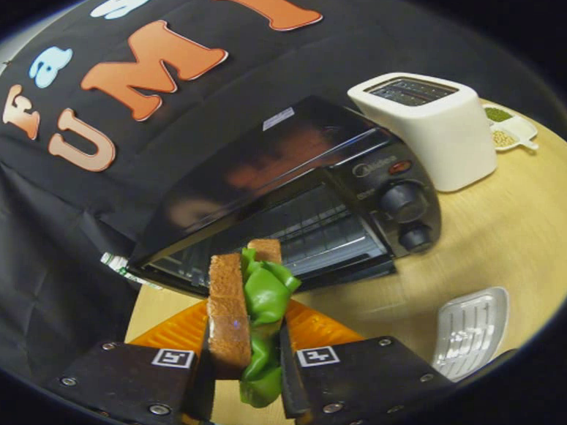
Query: Find a white pop-up toaster. Give the pixel, then the depth in m.
Result: 430,126, 0.185 metres
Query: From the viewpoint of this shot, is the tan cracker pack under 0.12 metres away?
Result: I can't see the tan cracker pack here.
Query: Find the ruler and give the pixel.
Result: I can't find the ruler in this picture.
